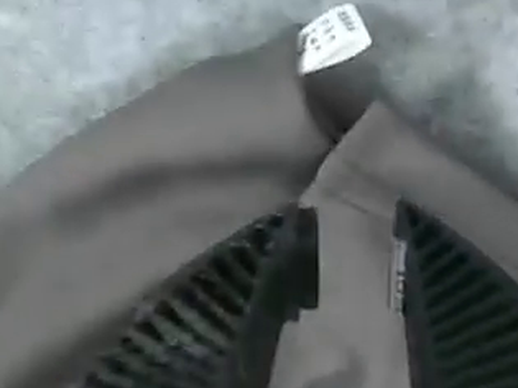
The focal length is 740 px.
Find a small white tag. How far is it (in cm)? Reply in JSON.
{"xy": [337, 35], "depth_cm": 14.9}
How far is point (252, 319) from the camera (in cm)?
10.3
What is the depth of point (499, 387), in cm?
9.0
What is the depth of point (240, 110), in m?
0.152
